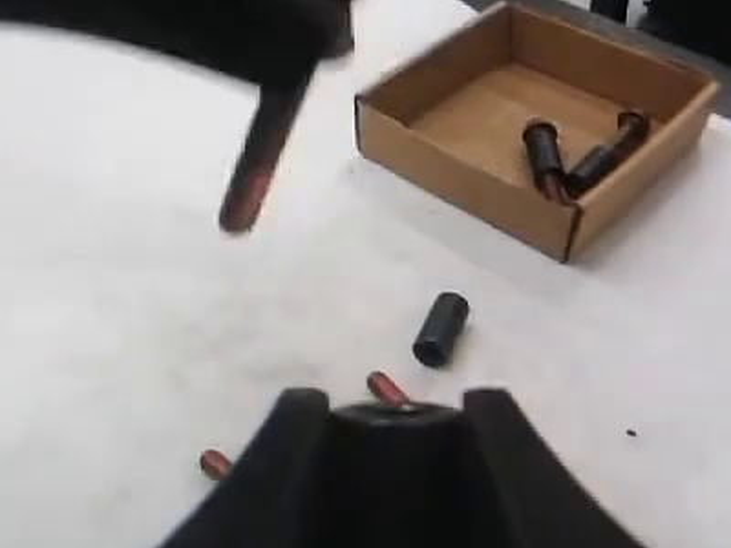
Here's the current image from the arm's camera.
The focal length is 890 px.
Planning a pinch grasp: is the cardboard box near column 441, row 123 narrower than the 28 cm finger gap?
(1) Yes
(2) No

1

